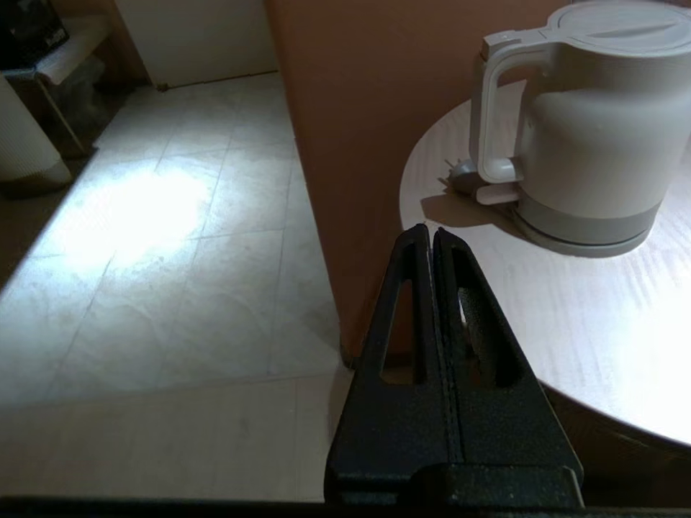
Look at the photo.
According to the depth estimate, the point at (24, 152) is 2.0 m from the camera.
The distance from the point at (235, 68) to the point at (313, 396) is 2.3 m.
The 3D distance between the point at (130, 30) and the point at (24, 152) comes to 1.0 m.
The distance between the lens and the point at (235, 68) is 2.9 m.
